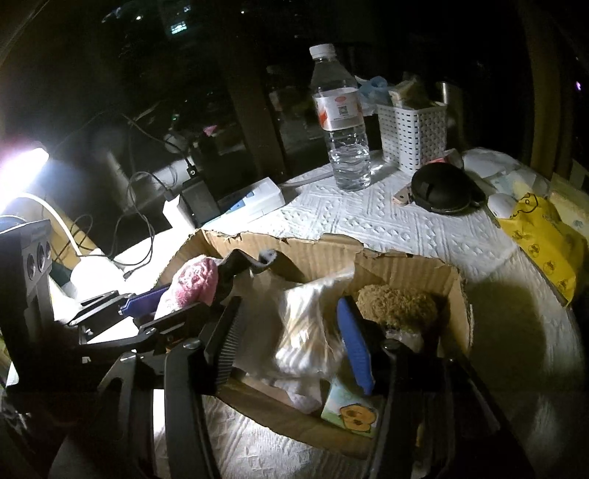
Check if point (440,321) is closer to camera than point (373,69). yes
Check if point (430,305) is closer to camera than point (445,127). yes
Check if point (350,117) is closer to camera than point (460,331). no
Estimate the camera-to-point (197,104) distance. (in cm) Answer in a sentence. I'd estimate 34.0 cm.
